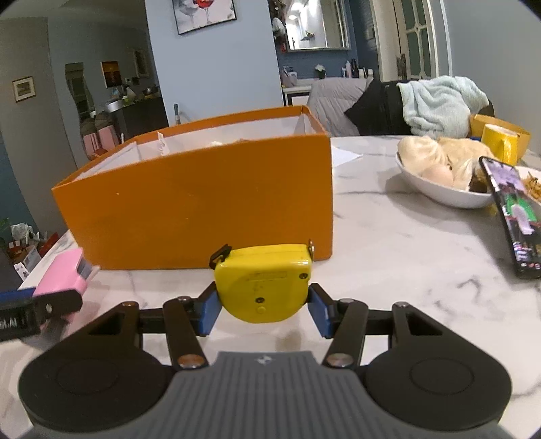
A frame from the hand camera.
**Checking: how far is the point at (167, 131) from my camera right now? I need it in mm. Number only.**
373

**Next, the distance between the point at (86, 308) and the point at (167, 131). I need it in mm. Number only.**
295

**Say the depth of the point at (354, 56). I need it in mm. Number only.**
1914

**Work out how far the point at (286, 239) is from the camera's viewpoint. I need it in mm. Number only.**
220

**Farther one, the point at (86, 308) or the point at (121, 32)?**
point at (121, 32)

